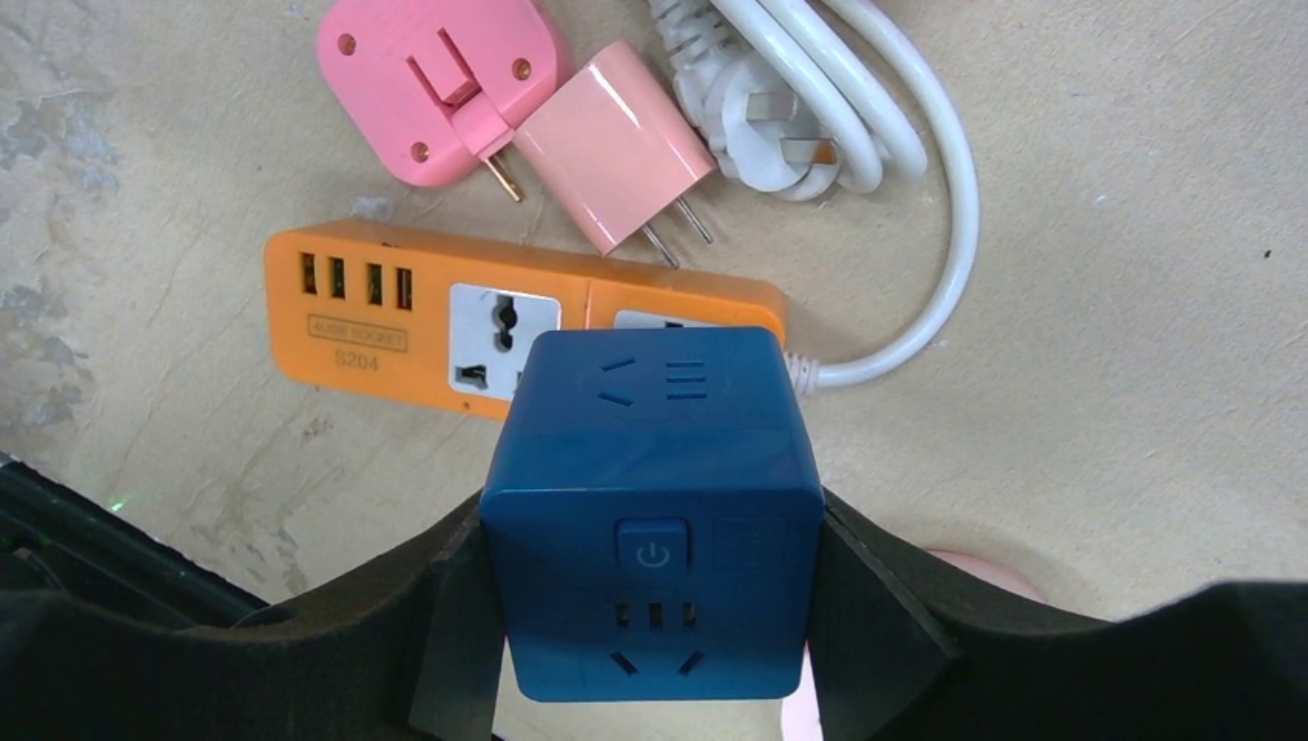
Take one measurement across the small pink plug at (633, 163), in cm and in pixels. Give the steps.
Actual span ≈ 4.0 cm
Endpoints: (569, 214), (686, 122)
Apparent span = sqrt((686 - 569)^2 + (214 - 122)^2) = 149 px
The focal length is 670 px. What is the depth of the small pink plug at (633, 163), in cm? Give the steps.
Depth = focal length * actual span / apparent span = 670 * 4.0 / 149 = 18.0 cm
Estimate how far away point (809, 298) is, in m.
0.210
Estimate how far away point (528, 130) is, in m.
0.182
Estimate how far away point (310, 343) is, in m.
0.208
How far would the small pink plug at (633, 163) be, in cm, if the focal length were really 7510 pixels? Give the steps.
Depth = focal length * actual span / apparent span = 7510 * 4.0 / 149 = 201.6 cm
